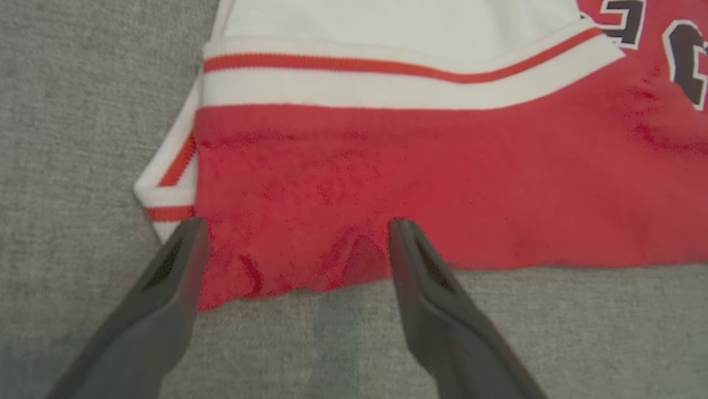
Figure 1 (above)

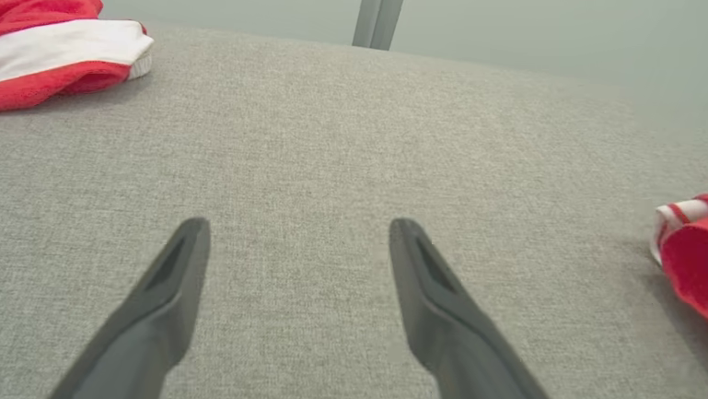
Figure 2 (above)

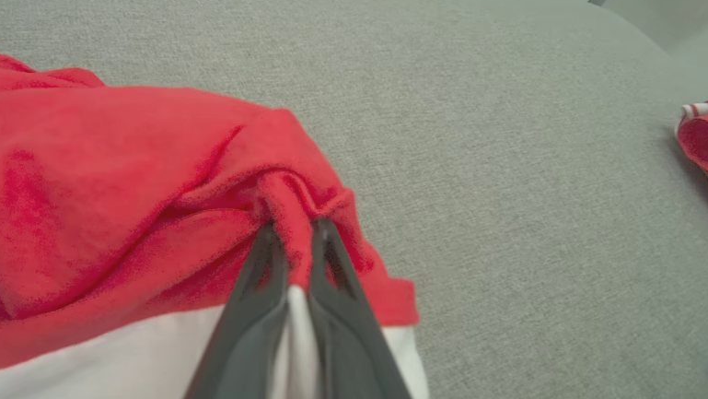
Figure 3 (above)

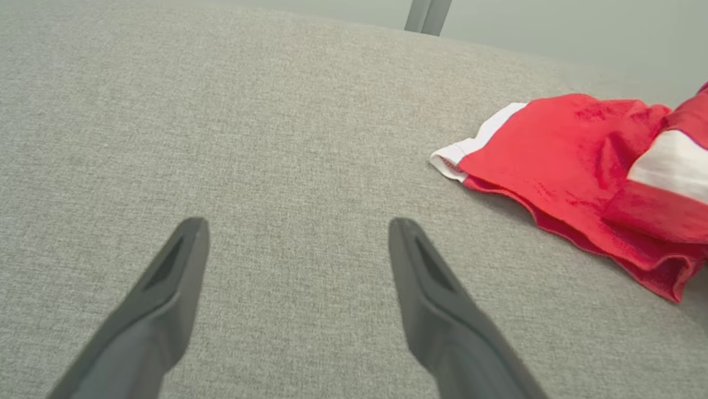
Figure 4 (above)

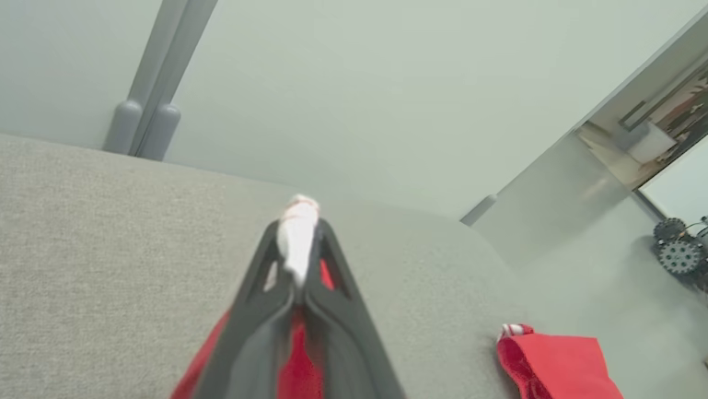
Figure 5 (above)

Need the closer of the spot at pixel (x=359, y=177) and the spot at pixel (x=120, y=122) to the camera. spot at pixel (x=120, y=122)
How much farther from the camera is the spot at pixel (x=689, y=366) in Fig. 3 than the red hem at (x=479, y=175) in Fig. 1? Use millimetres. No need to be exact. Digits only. 146
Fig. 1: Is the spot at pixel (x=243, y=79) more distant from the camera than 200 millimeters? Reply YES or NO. NO.
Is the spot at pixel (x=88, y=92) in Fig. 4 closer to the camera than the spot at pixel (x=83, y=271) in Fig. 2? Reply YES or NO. NO.
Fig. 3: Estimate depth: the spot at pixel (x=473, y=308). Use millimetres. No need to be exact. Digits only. 241
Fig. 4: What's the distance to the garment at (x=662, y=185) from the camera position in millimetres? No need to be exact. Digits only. 256
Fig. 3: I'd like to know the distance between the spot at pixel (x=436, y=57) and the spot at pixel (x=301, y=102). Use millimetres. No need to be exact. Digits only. 143
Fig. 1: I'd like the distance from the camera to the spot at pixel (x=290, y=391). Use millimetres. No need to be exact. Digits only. 104
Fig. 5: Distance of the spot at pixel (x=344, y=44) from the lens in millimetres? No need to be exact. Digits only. 771
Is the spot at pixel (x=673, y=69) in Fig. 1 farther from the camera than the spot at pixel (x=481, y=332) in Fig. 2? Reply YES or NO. YES.
